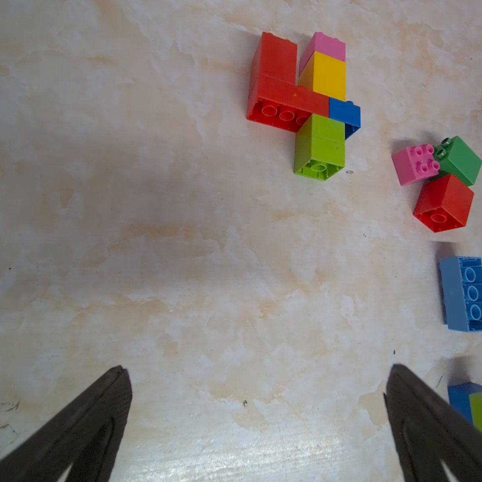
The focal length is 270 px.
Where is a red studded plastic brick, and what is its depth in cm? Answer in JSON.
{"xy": [445, 201], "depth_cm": 25.0}
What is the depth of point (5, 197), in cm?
17.3
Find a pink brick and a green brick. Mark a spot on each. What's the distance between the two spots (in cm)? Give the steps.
Pink brick: at (415, 164), depth ~ 26.4 cm
Green brick: at (458, 159), depth ~ 26.6 cm
Difference in the image plane ~ 4.3 cm
Depth difference = 26.6 - 26.4 = 0.2 cm
Distance = sqrt(difference in the image plane**2 + depth difference**2) = sqrt(4.3**2 + 0.2**2) = 4.3 cm
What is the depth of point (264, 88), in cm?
21.1
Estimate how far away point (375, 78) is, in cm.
29.5
